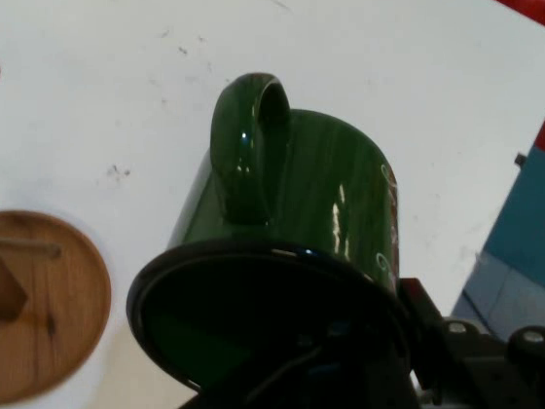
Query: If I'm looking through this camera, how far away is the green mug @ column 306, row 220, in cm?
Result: roughly 14.6 cm
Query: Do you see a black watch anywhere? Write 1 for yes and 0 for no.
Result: 0
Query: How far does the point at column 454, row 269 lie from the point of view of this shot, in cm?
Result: roughly 51.9 cm
